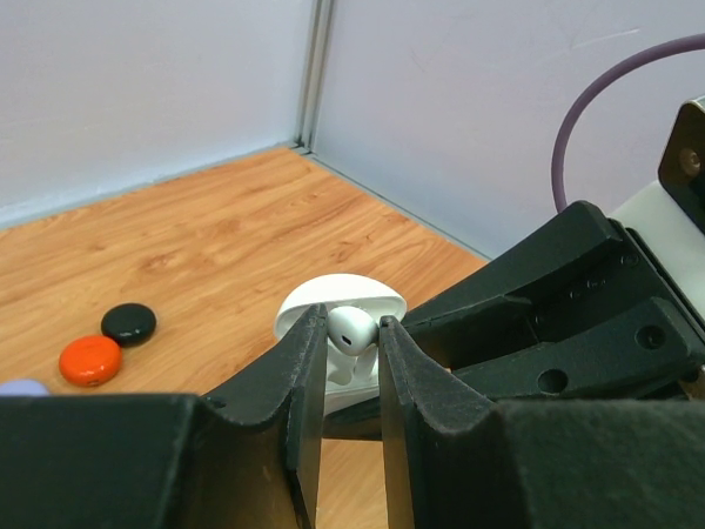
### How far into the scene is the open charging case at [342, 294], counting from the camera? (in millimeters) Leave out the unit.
152

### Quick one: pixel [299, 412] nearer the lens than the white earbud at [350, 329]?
Yes

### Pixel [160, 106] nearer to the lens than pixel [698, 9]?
No

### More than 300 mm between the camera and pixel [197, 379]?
Yes

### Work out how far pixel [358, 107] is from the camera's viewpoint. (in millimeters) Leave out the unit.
829

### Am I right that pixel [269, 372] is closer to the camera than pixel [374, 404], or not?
Yes

